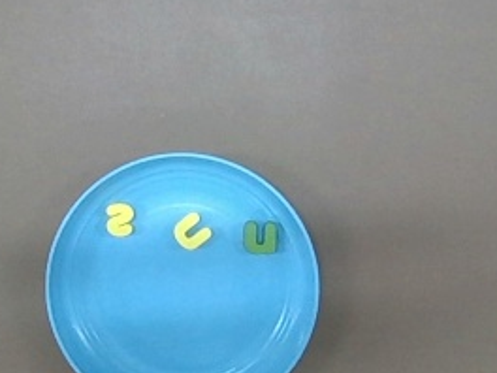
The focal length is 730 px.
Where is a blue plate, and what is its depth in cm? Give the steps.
Position in the image: (181, 274)
Opposite edges: (46, 287), (317, 287)
Size in the image = 317 - 46 = 271 px
True size: about 19.8 cm
Depth = focal length * true size / size in the image = 730 * 19.8 / 271 = 53.3 cm
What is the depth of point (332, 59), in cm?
54.4
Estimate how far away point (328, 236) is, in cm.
54.9
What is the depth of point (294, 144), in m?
0.547
